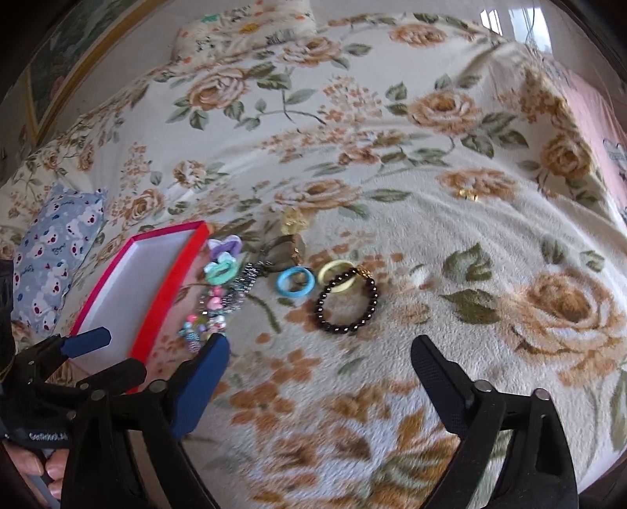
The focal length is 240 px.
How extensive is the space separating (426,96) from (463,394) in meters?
0.625

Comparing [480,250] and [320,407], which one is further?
[480,250]

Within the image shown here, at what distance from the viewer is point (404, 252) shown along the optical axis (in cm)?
24.0

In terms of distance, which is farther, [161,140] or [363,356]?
[161,140]

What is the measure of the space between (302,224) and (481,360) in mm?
259

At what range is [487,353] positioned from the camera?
0.447ft

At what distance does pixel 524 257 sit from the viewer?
18.6 cm

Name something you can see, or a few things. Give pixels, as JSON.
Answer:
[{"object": "dark bead bracelet", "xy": [347, 304]}, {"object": "blue patterned pillow", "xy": [55, 251]}]

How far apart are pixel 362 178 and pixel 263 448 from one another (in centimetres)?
38.6

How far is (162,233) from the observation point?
0.377 meters

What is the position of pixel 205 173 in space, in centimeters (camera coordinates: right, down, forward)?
(-29.8, -25.2, 55.5)

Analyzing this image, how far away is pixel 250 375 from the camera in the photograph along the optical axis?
17.3 cm

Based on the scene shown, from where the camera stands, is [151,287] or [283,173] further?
[283,173]

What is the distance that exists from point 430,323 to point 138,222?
28.29 inches

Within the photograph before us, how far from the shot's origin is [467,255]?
8.33 inches

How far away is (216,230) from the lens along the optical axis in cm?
39.0

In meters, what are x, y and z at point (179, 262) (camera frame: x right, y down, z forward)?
(-0.190, -0.008, 0.290)

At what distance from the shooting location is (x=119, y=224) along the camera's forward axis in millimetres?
559
